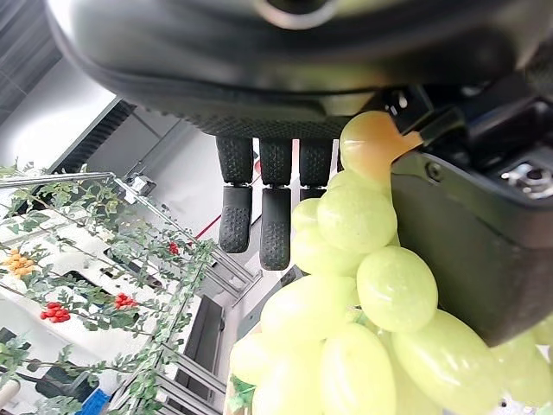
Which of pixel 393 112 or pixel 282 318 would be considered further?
pixel 282 318

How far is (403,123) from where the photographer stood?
0.06 m

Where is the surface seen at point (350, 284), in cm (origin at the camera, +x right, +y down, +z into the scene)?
(2.0, 2.1, 8.3)

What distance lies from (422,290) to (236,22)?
71 millimetres

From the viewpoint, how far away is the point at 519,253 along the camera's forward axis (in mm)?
54

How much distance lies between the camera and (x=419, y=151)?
0.206ft

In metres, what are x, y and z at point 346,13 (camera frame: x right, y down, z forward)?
(0.010, -0.033, 0.043)

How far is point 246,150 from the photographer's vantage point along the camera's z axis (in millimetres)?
121

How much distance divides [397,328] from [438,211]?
0.03m

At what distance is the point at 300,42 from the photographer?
0.154ft

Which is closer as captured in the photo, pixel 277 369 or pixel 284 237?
pixel 277 369

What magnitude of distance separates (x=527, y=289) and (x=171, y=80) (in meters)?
0.09

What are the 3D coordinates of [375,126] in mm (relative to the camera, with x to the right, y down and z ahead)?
(25, -26, 76)

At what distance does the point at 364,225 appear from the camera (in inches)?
2.92

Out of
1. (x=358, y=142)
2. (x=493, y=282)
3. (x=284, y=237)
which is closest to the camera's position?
(x=493, y=282)

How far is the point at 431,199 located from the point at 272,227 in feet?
0.27

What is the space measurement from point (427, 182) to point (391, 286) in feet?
0.09

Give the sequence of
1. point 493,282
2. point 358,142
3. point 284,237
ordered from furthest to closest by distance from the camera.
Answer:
1. point 284,237
2. point 358,142
3. point 493,282

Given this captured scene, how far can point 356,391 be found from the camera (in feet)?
0.21

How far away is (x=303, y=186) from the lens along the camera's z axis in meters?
0.14

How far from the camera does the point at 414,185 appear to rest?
0.223ft

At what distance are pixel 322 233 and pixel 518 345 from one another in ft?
0.21
